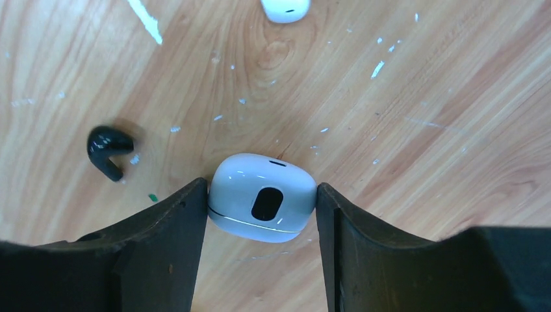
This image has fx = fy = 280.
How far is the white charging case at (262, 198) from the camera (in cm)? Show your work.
Physical size ≈ 5.2 cm
Endpoints: (211, 185), (311, 212)
Size in the image = √((311 − 211)² + (212 − 185)²) = 104 px
Depth = focal length × physical size / size in the image = 280 × 5.2 / 104 = 14.0 cm
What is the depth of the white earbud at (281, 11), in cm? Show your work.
Physical size ≈ 1.6 cm
Endpoints: (265, 11), (307, 11)
Size in the image = 307 − 265 = 42 px
Depth = focal length × physical size / size in the image = 280 × 1.6 / 42 = 10.7 cm
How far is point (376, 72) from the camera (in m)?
0.133
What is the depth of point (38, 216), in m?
0.146
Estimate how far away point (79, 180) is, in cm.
13.9
